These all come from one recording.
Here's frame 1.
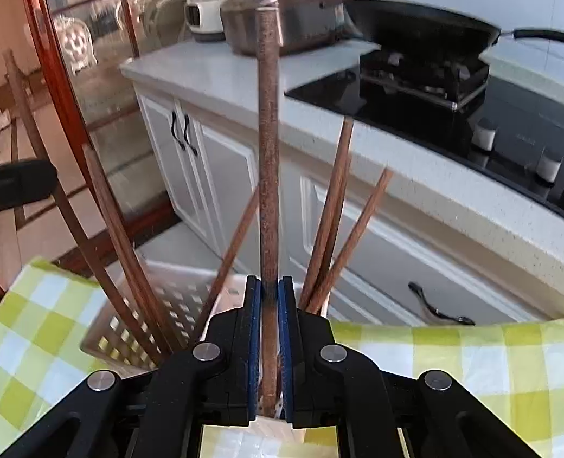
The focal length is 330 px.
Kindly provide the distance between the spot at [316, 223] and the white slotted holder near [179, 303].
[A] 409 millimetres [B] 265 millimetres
[A] 409 millimetres
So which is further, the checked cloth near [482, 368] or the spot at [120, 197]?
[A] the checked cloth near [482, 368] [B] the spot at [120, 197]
[B] the spot at [120, 197]
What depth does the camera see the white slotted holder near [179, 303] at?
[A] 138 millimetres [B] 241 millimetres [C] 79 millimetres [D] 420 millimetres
[B] 241 millimetres
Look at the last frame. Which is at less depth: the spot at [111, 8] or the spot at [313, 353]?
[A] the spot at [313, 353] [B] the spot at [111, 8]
[A] the spot at [313, 353]
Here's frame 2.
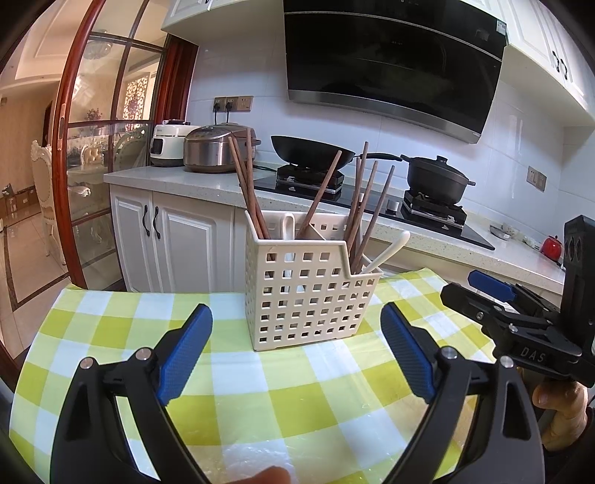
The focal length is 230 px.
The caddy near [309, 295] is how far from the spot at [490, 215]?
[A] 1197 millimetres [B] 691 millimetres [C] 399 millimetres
[A] 1197 millimetres
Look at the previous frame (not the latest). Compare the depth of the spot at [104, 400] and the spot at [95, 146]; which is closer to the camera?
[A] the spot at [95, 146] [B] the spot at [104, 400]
[B] the spot at [104, 400]
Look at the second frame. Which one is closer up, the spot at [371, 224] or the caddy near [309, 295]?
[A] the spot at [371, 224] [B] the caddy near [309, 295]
[B] the caddy near [309, 295]
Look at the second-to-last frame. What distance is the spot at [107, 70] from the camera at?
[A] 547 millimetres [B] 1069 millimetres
[B] 1069 millimetres
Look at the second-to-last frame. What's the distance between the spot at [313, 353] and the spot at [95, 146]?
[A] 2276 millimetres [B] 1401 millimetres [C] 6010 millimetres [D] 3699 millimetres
[B] 1401 millimetres
